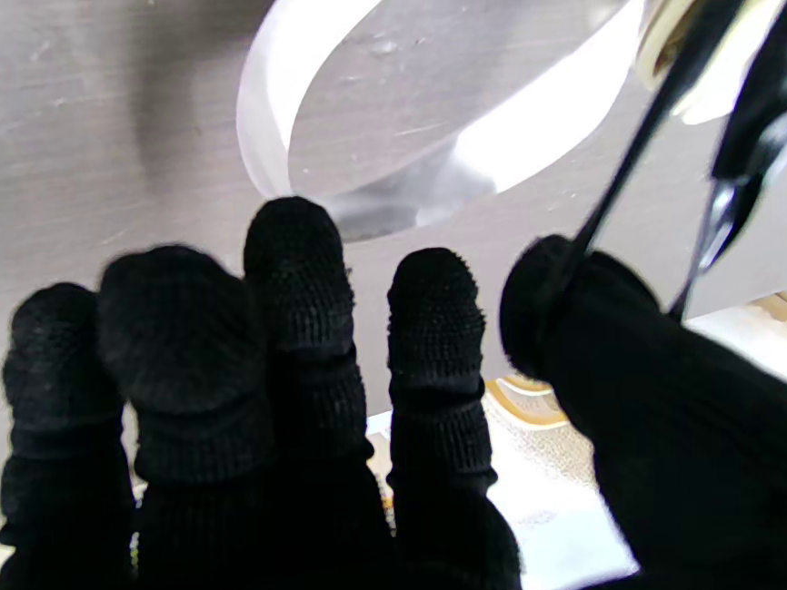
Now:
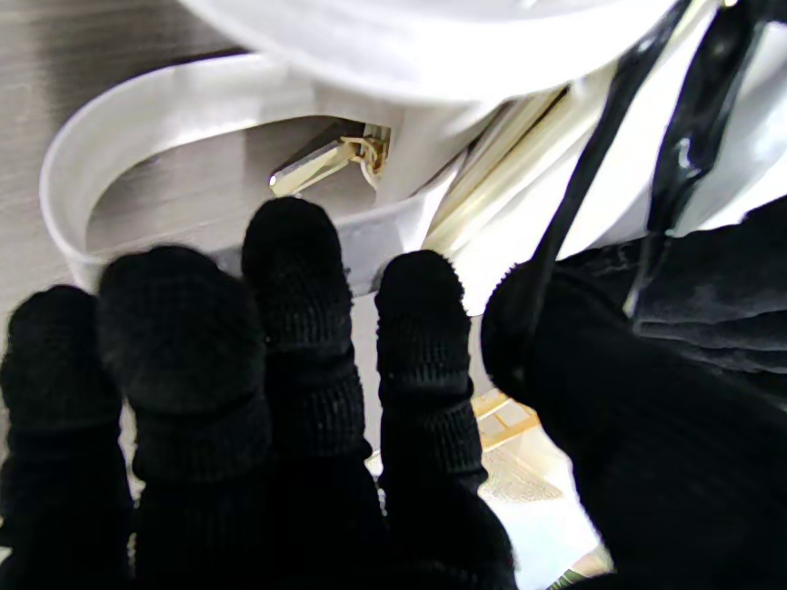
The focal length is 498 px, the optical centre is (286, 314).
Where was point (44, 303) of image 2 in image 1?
on the gripper
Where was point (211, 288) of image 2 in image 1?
on the gripper
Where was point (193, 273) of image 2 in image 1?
on the gripper
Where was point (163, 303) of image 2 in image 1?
on the gripper
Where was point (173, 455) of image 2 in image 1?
on the gripper
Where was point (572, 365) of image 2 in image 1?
on the gripper
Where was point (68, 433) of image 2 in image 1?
on the gripper
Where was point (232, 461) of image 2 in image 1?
on the gripper
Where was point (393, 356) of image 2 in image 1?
on the gripper
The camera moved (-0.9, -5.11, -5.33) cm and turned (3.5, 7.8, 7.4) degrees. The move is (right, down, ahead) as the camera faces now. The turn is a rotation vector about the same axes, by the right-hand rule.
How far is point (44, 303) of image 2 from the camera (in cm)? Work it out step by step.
Same point in image 1: it moves with the camera, so can't triangulate
Depth ≈ 8.2 cm
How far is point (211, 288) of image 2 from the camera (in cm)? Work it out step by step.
Same point in image 1: it moves with the camera, so can't triangulate
Depth ≈ 6.3 cm
